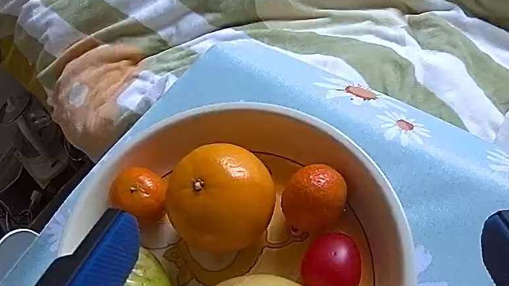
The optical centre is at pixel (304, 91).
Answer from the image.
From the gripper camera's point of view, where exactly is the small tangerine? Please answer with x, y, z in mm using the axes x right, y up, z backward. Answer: -96, -54, -215
